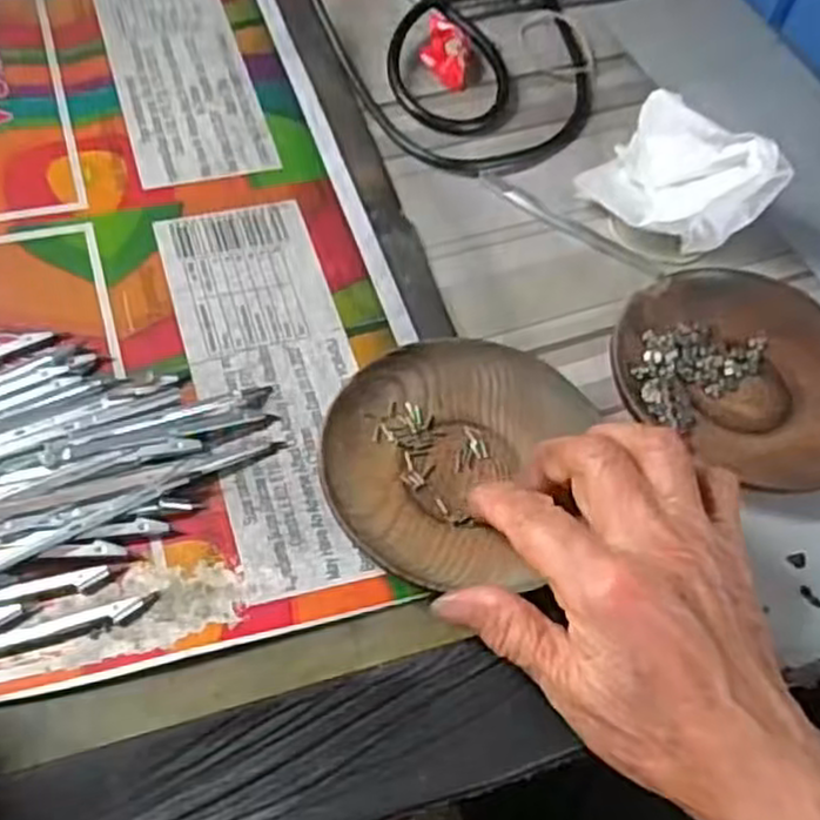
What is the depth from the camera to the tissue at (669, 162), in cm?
42.9
